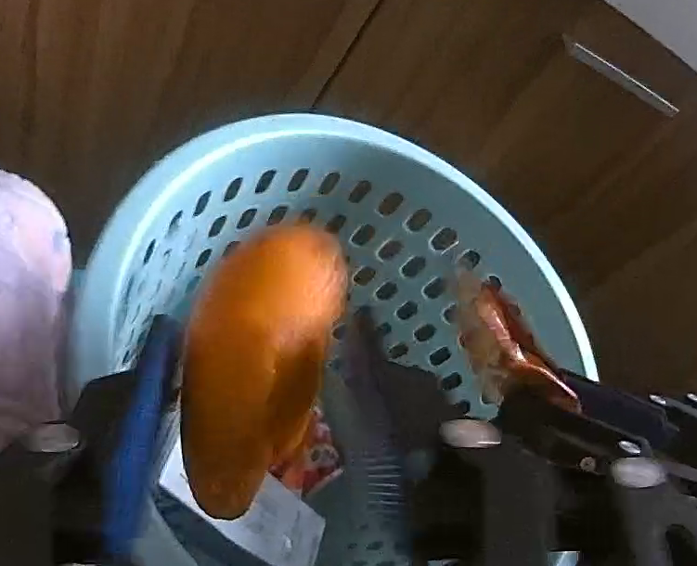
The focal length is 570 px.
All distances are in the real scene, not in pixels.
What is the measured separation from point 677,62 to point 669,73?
13mm

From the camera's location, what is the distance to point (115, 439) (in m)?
0.082

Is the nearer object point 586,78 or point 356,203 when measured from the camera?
point 356,203

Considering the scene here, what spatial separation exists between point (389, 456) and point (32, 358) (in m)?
0.102

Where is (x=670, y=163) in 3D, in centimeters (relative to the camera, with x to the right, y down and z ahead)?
(31.1, -9.8, 47.6)

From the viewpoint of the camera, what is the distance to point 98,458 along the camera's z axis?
0.078 metres

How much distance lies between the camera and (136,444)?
3.28 inches

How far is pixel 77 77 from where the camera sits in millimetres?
332

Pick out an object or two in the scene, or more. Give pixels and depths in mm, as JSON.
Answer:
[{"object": "light blue perforated basket", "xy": [446, 177], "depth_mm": 320}, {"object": "orange peel", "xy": [265, 363], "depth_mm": 98}]

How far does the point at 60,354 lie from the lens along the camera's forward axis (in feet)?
0.539

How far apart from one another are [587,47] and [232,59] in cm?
24.5

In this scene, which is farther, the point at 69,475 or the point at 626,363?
the point at 626,363

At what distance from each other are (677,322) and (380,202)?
49.4cm

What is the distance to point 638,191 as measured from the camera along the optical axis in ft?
1.665

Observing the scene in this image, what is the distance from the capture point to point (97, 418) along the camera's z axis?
8.6cm

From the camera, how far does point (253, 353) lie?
98mm

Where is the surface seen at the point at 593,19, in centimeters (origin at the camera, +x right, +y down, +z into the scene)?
(17.0, -16.6, 32.7)

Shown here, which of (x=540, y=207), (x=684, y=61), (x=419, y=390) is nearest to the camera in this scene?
(x=419, y=390)
